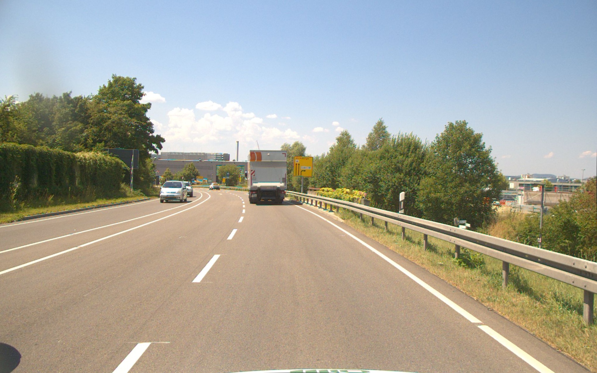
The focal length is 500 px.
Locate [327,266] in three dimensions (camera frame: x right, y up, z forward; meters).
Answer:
(0.45, -1.45, 9.24)

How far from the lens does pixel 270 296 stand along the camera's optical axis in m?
6.72

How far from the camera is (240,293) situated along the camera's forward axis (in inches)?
272

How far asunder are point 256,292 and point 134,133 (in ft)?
166

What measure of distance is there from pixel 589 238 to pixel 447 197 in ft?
47.7

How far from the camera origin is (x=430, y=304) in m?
6.49

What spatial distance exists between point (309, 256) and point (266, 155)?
2385cm

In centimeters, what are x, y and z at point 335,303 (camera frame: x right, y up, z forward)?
(40, -144, 630)

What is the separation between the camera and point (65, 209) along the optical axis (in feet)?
79.8

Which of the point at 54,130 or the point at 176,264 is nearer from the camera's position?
the point at 176,264

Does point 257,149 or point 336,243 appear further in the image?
point 257,149

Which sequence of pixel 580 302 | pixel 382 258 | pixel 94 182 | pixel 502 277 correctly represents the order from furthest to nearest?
pixel 94 182 > pixel 382 258 > pixel 502 277 > pixel 580 302

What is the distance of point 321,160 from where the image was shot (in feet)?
253

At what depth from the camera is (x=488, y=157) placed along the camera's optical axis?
123 feet

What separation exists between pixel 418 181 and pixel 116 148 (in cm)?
2998

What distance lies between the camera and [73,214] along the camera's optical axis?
23.0 m

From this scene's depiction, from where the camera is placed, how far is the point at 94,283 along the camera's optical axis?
746 cm

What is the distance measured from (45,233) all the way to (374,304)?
462 inches

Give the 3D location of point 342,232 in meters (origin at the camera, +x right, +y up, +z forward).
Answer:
(1.18, -1.44, 15.33)

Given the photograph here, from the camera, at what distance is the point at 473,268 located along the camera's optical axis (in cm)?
883

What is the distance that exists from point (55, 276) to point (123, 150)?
139 feet

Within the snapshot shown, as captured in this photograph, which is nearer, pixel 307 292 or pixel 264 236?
pixel 307 292

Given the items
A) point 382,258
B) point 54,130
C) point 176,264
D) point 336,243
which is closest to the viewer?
point 176,264
